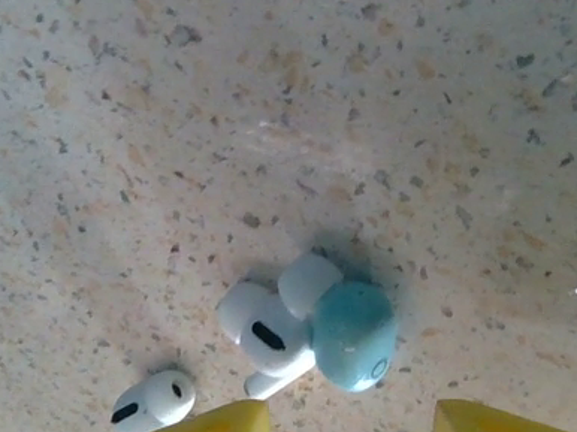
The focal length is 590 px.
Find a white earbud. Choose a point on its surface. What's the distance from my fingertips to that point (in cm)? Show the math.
Where the fingertips would meet: pixel (351, 429), depth ~ 9.3 cm
White earbud: pixel (156, 401), depth ~ 14.4 cm
Forward = object depth - fingertip depth = 14.4 - 9.3 = 5.1 cm
Right of the fingertips ~ -4.8 cm
Down from the fingertips ~ 1.2 cm
Distance = sqrt(forward**2 + right**2 + down**2) = sqrt(5.1**2 + (-4.8)**2 + 1.2**2) = 7.1 cm
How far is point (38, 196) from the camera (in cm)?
13.6
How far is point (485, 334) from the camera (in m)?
0.108
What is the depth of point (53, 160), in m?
0.128
